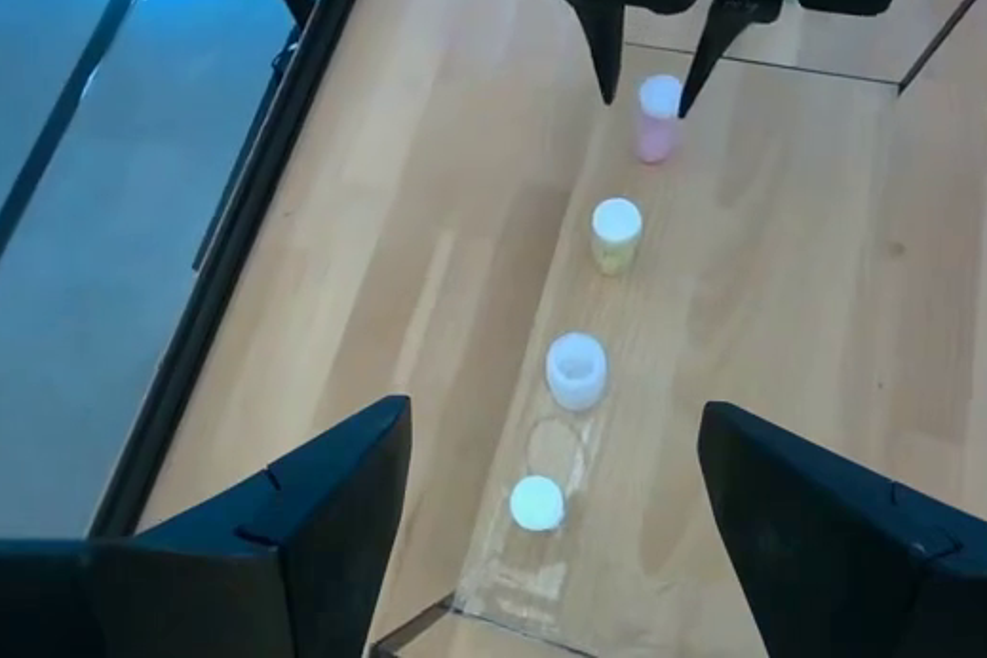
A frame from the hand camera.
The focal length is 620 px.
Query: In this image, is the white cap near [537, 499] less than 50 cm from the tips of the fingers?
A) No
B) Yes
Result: B) Yes
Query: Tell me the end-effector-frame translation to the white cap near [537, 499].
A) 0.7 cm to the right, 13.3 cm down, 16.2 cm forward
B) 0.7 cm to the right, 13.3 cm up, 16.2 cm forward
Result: A) 0.7 cm to the right, 13.3 cm down, 16.2 cm forward
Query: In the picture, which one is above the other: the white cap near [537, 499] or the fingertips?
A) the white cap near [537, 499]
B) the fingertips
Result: B) the fingertips
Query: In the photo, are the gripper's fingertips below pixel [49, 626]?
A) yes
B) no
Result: B) no
